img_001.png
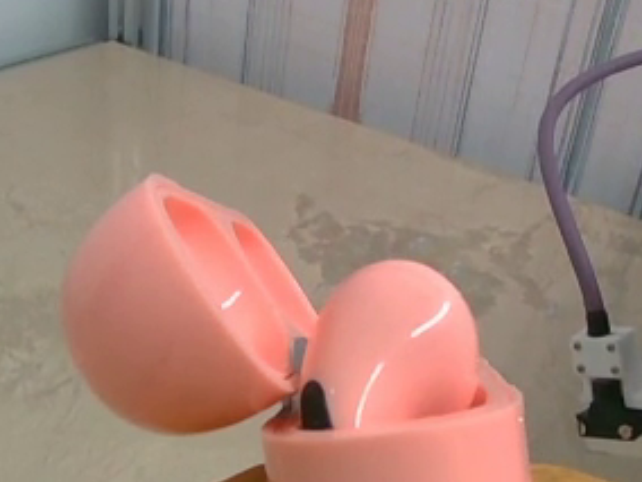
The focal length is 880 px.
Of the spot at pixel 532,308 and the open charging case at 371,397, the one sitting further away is the spot at pixel 532,308.
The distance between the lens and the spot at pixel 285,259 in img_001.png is 56.8 centimeters.
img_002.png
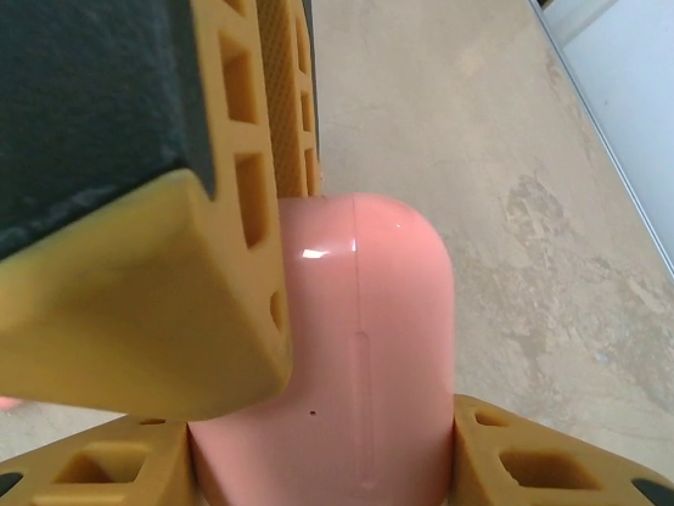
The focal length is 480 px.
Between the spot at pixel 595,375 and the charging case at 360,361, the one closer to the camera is the charging case at 360,361.
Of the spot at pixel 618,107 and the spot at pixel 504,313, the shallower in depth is the spot at pixel 504,313.
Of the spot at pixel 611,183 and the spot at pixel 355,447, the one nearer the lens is the spot at pixel 355,447.
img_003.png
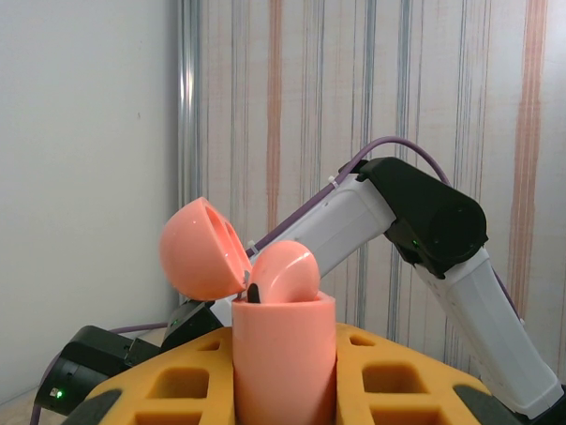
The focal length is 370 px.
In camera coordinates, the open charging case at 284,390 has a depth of 6.5 centimeters.
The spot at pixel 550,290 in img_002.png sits 42.4 centimeters from the camera.
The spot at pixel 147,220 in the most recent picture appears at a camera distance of 95.0 centimeters.
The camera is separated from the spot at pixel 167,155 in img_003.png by 99.5 centimeters.
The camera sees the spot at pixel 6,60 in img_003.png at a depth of 62.2 centimeters.
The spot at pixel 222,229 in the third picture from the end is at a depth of 8.6 centimeters.
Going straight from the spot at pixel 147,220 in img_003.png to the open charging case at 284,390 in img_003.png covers 95.3 centimeters.
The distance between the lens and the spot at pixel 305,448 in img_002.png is 7.2 centimeters.
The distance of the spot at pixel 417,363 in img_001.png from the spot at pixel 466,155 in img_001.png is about 75.7 centimeters.
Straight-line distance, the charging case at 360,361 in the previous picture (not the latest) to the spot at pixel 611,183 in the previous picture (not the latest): 55.3 centimeters.
